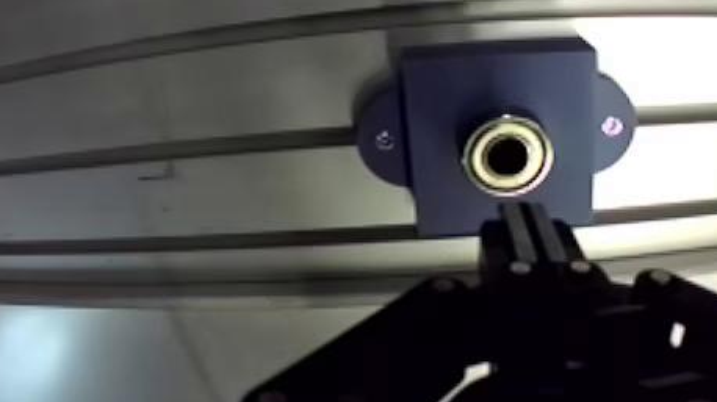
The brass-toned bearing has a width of 33 mm.
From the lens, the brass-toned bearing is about 223 mm away.
